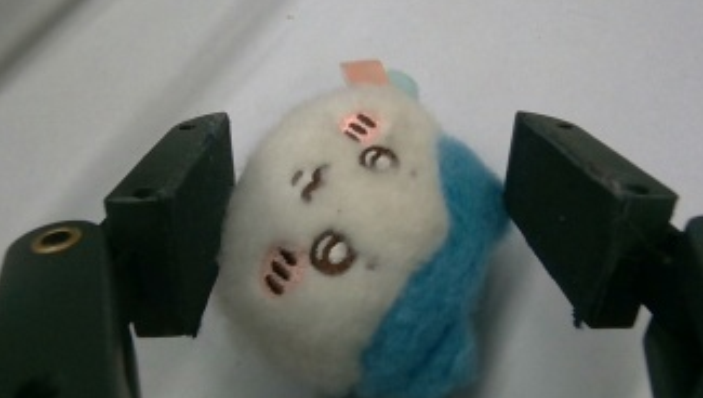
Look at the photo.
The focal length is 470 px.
Quick one: depth of the plush toy at (353, 251) in cm? Answer in JSON.

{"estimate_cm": 8.8}

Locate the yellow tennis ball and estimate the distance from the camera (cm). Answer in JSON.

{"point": null, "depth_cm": null}

Estimate how far from the lens the point at (83, 215) is. [cm] Answer in JSON.

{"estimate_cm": 12.7}

